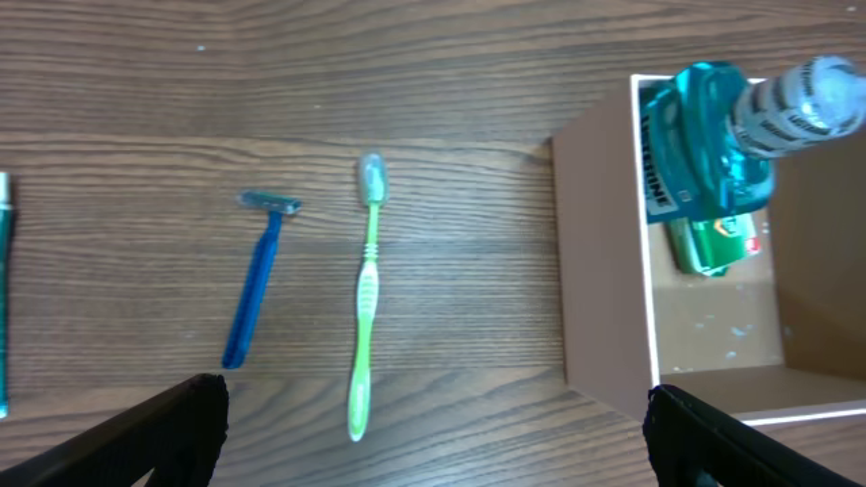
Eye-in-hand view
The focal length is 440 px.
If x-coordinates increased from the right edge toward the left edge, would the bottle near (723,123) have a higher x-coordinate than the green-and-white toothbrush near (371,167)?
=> No
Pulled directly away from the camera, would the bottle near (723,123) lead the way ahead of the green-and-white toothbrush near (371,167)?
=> No
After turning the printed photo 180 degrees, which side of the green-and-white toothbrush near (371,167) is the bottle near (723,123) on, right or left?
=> Left
